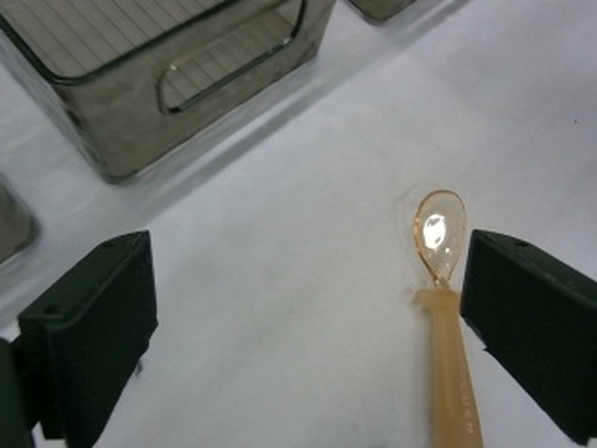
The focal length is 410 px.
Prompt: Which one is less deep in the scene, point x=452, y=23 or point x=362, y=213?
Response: point x=362, y=213

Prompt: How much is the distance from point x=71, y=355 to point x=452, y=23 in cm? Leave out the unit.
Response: 30.9

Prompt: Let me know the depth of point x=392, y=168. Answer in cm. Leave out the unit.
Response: 23.1

